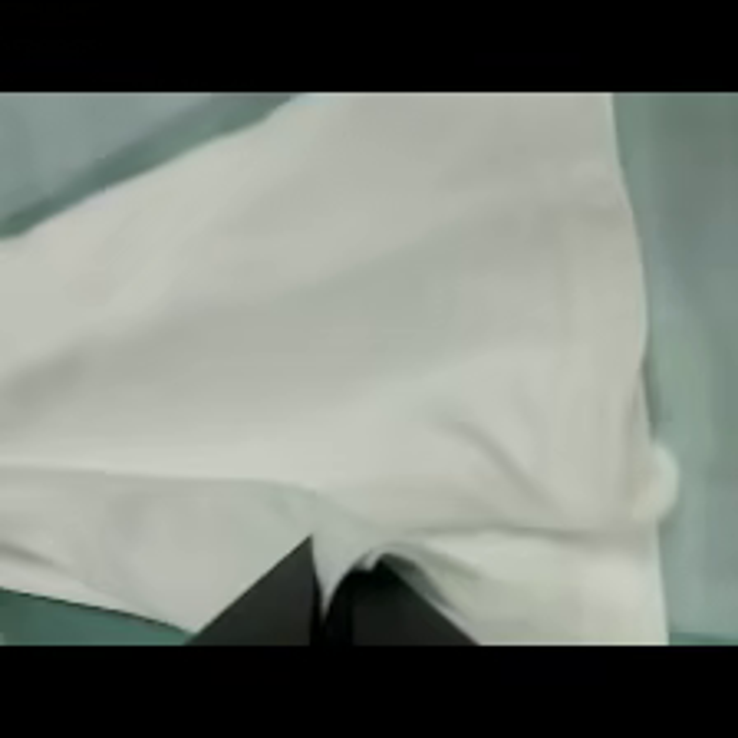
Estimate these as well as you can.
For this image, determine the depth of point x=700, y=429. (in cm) Maybe 20 centimetres.
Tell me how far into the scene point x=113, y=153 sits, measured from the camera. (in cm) 32 centimetres, roughly.
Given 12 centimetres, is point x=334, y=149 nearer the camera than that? No.
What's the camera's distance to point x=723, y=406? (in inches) 8 inches from the camera.
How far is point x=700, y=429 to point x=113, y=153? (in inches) ~10 inches
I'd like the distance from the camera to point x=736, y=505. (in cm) Roughly 20 centimetres from the viewpoint.
